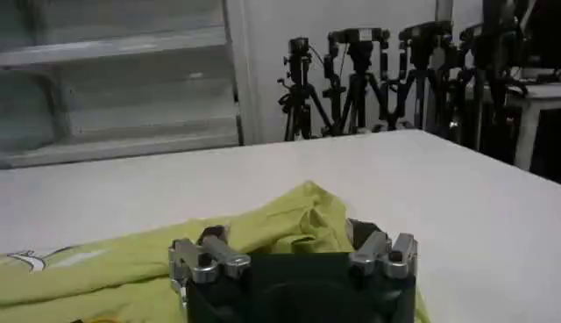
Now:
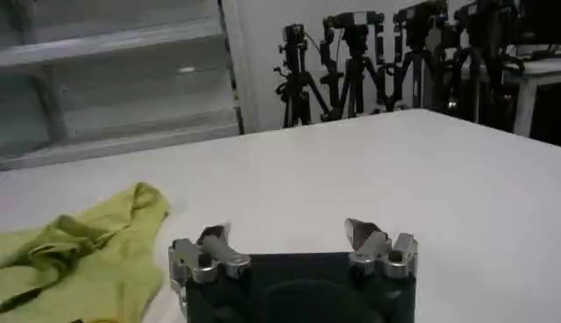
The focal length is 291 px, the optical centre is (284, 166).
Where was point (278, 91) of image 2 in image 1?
[280, 102]
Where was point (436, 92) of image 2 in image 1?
[439, 111]
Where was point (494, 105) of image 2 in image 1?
[497, 127]
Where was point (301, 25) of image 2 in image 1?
[305, 39]
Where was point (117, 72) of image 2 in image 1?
[123, 75]
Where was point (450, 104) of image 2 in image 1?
[451, 124]
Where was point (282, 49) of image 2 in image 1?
[287, 61]
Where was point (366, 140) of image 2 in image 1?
[360, 160]
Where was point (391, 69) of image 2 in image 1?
[394, 86]
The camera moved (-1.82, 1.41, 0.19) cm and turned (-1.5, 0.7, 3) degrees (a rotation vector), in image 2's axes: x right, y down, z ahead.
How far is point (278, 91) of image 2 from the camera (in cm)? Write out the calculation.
Same point in image 1: (280, 102)
Lens distortion: small
With the camera's turn undone = (280, 102) rotated by (1.5, -0.7, -3) degrees = (273, 94)
Parallax in x = 273 - 278 = -5 px, too small to triangulate
Depth by eye ≈ 136.3 cm
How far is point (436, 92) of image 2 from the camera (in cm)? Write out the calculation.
Same point in image 1: (439, 111)
Lens distortion: small
With the camera's turn undone = (439, 111) rotated by (1.5, -0.7, -3) degrees = (432, 95)
Parallax in x = 432 - 436 = -4 px, too small to triangulate
Depth by eye ≈ 115.7 cm
